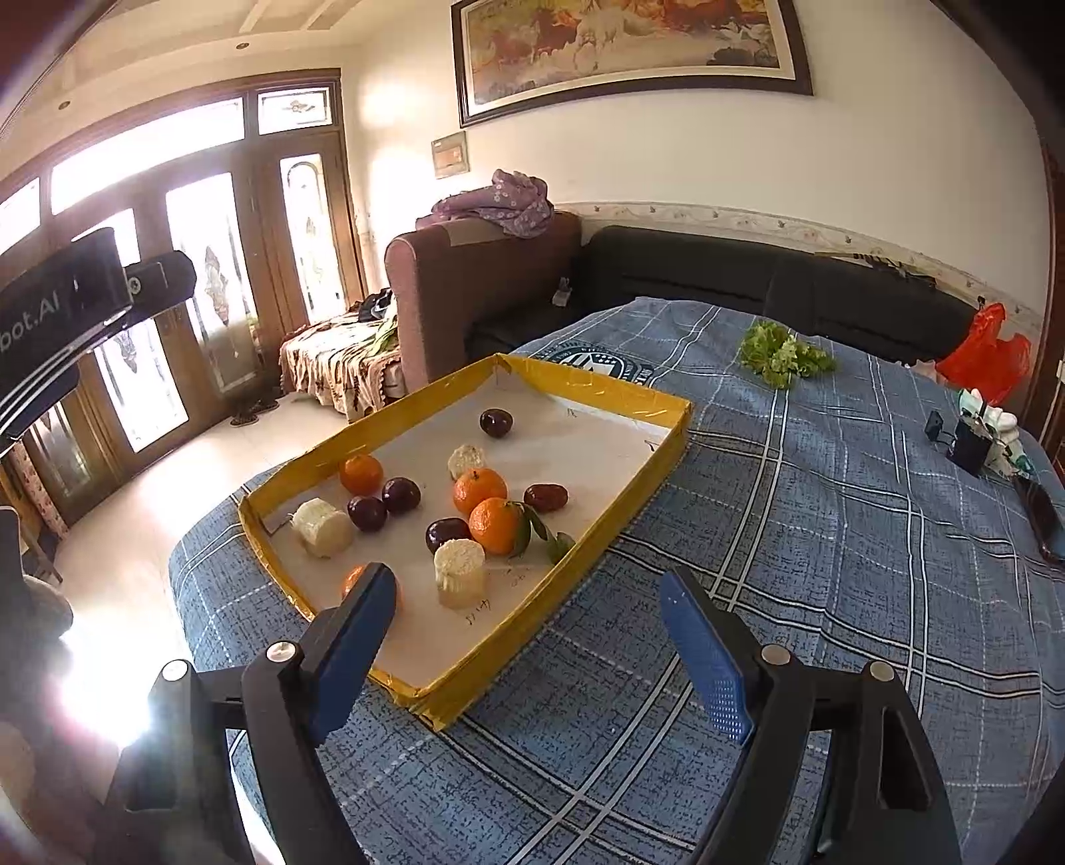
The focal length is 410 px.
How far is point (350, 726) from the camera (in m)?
0.156
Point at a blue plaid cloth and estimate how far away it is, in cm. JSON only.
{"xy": [811, 503], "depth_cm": 26.7}
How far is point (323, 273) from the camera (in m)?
2.734
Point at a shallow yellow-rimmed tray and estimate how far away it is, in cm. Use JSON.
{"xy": [600, 436], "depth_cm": 36.7}
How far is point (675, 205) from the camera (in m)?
1.467
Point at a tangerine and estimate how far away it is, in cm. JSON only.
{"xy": [478, 484], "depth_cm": 27.7}
